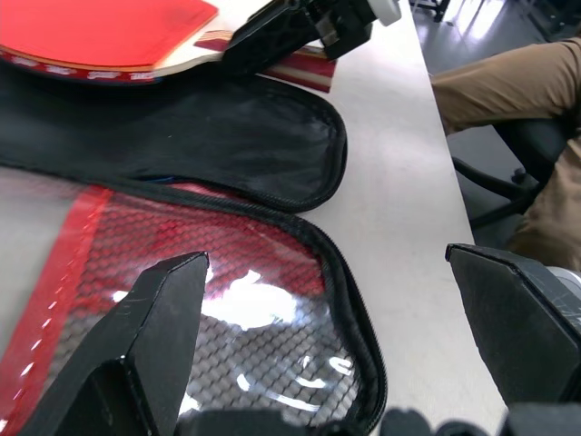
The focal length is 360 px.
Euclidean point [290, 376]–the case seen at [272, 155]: 12 cm
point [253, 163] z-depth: 20 cm
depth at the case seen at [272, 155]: 21 cm
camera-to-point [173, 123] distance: 21 cm
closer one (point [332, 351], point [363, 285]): point [332, 351]
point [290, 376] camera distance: 14 cm
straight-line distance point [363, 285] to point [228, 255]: 7 cm
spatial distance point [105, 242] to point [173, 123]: 9 cm
